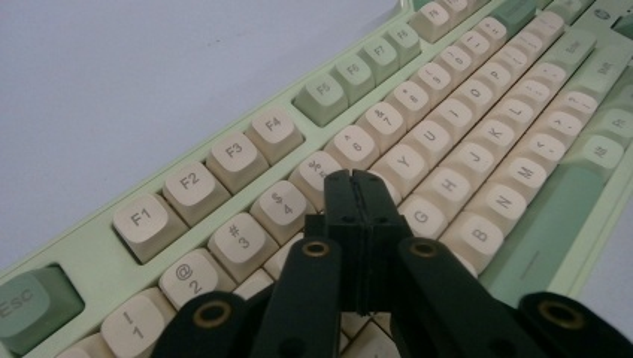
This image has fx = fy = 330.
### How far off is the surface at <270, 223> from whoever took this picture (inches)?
The surface at <270, 223> sits about 4.4 inches away.

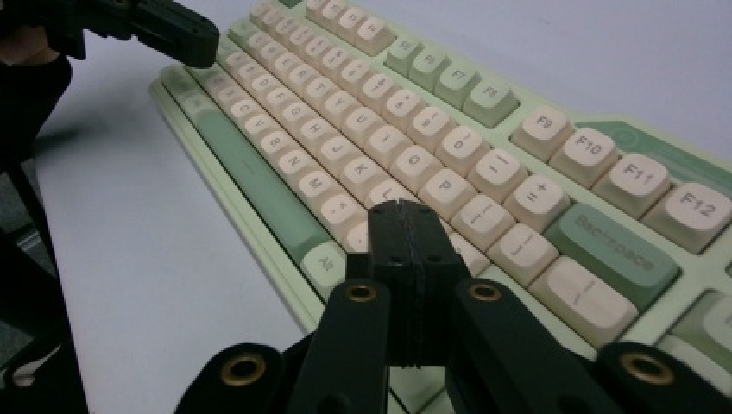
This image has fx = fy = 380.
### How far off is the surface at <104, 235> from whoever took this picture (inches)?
The surface at <104, 235> sits about 8.5 inches away.

